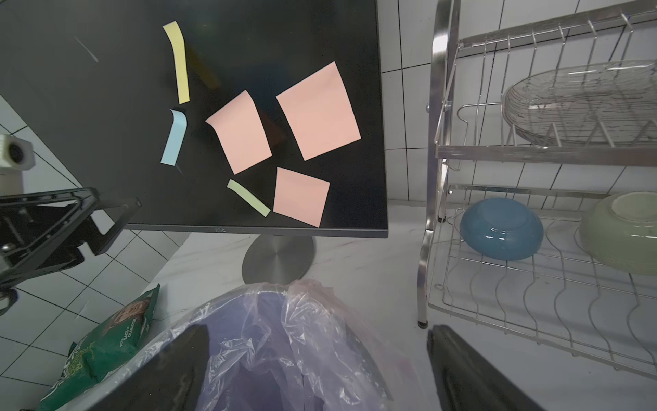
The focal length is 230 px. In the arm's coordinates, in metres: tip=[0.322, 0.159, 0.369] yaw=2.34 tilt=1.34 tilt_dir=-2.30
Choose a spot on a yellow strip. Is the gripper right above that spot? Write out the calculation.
Yellow strip: at (233, 184)
Going straight down, the gripper lands at: (361, 397)
Gap right in the image ≈ -0.167 m
Gap up in the image ≈ 0.258 m
Image right, in the arm's axes = (cos(yaw), sin(yaw)) = (cos(2.34), sin(2.34)) = (-0.696, 0.718)
Image up, in the arm's axes = (-sin(yaw), cos(yaw)) = (-0.718, -0.696)
Move = gap right * image right + gap up * image up = -0.167 * (-0.696, 0.718) + 0.258 * (-0.718, -0.696) = (-0.069, -0.299) m
Target = tip + move = (0.322, 0.159) + (-0.069, -0.299) = (0.253, -0.140) m
Distance to move = sqrt((-0.069)^2 + (-0.299)^2) = 0.307 m
Lined up (within 0.02 m)? 0.307 >= 0.02, so no
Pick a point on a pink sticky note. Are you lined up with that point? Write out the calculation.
Pink sticky note: at (316, 104)
Going straight down, the gripper lands at: (361, 397)
Gap right in the image ≈ -0.003 m
Gap up in the image ≈ 0.230 m
Image right, in the arm's axes = (cos(yaw), sin(yaw)) = (cos(2.34), sin(2.34)) = (-0.696, 0.718)
Image up, in the arm's axes = (-sin(yaw), cos(yaw)) = (-0.718, -0.696)
Move = gap right * image right + gap up * image up = -0.003 * (-0.696, 0.718) + 0.230 * (-0.718, -0.696) = (-0.163, -0.162) m
Target = tip + move = (0.322, 0.159) + (-0.163, -0.162) = (0.159, -0.003) m
Distance to move = sqrt((-0.163)^2 + (-0.162)^2) = 0.230 m
Lined up (within 0.02 m)? 0.230 >= 0.02, so no
